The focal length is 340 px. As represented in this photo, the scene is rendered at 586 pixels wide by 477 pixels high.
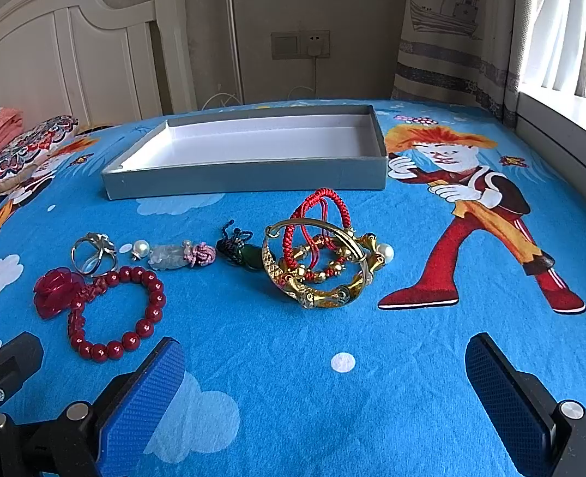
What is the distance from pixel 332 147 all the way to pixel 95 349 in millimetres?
308

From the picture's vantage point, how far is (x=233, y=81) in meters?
0.977

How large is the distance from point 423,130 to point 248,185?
257 millimetres

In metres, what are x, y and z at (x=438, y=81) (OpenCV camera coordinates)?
(0.302, -0.340, 0.615)

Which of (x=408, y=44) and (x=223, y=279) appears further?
(x=408, y=44)

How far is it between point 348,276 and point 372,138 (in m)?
0.218

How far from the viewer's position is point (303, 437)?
0.135 metres

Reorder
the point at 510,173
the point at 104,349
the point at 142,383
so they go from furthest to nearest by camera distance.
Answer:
the point at 510,173 > the point at 104,349 > the point at 142,383

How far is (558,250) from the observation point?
20.9 centimetres

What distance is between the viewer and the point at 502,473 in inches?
4.03

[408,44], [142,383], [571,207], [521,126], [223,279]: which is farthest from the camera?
[408,44]

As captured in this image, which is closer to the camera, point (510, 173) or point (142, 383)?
point (142, 383)

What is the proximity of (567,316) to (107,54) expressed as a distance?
1.276 meters

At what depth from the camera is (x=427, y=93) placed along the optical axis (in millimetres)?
638

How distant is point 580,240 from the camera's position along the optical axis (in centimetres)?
21.5

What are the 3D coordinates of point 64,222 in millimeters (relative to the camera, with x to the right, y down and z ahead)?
(-258, -19, 314)

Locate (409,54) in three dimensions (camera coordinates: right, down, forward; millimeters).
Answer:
(251, -416, 643)

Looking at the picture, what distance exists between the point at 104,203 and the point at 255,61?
2.596 ft

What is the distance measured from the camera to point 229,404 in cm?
15.3

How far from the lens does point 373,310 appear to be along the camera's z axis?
191mm

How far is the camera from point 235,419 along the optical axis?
0.478 ft

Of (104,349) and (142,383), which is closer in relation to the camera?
(142,383)

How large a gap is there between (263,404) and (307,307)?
0.204ft
